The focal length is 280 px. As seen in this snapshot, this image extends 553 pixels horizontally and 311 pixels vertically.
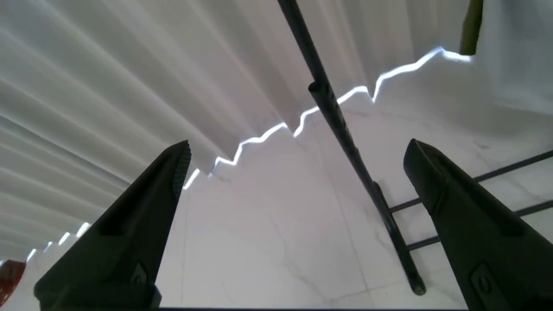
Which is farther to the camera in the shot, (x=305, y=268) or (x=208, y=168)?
(x=208, y=168)

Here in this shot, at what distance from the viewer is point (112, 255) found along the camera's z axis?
0.420 ft

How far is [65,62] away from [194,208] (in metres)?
0.893

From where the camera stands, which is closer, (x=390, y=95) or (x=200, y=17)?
(x=200, y=17)

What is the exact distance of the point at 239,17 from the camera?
3.496ft

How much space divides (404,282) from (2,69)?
1.618 metres

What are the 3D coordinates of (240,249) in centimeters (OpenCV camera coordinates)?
(-16.0, 41.7, 127.6)

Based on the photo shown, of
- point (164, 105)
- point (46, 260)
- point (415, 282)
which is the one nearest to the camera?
point (415, 282)

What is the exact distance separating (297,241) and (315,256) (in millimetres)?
102

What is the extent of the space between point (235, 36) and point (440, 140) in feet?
2.975

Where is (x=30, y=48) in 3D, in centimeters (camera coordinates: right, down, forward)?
(-87.2, -38.9, 97.9)

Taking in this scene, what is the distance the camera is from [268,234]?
1.247 metres

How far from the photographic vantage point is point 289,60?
4.144ft

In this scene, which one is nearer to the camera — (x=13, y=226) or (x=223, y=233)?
(x=223, y=233)

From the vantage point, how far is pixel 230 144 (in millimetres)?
1579

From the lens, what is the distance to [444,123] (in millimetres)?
1136

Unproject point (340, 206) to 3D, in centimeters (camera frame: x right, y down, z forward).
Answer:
(26.6, 20.0, 116.2)

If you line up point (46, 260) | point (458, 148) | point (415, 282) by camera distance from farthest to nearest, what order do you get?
point (46, 260) → point (458, 148) → point (415, 282)

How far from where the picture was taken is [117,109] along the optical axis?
1215 millimetres

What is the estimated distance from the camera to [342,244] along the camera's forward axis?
1072 millimetres

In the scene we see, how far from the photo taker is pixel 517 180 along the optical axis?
0.914 meters

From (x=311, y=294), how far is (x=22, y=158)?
4.852 ft

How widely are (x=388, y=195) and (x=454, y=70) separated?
0.673 m
